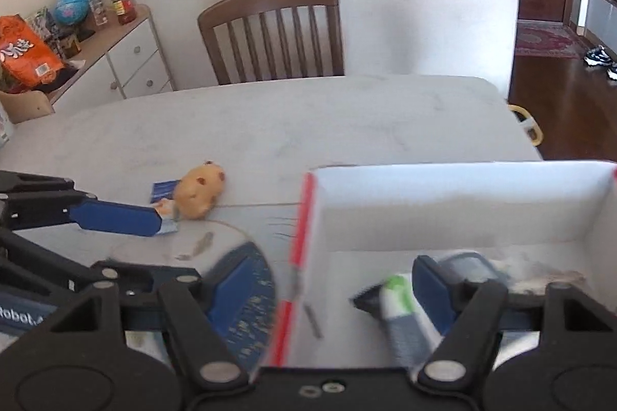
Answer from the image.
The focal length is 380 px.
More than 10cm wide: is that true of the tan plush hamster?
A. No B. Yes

A

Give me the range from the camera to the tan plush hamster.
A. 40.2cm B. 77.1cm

A

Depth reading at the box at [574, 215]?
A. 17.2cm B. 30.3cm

B

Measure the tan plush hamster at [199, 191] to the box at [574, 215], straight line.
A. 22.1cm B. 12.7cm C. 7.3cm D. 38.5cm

D

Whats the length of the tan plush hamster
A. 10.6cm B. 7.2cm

B

